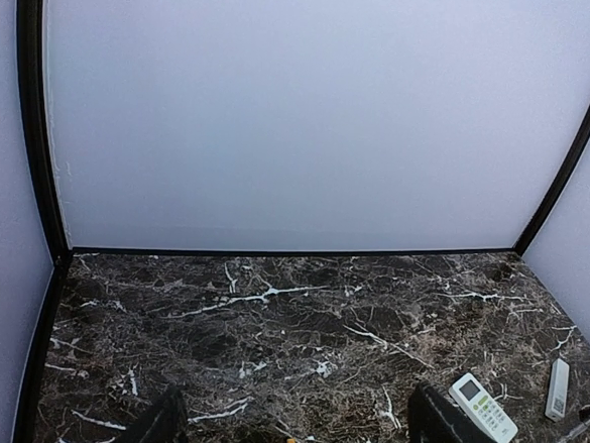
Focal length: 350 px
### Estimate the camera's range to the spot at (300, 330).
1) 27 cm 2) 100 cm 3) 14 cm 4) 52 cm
4

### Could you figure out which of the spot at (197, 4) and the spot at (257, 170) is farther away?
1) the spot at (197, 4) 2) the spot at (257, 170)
2

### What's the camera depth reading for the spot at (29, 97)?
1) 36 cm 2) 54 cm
1

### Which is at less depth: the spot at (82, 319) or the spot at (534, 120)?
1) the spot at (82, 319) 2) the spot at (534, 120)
1

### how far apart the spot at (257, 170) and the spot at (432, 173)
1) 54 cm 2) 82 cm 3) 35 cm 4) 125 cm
3

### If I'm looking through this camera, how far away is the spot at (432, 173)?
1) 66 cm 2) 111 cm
1

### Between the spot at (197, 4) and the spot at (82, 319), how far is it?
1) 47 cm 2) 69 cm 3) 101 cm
1

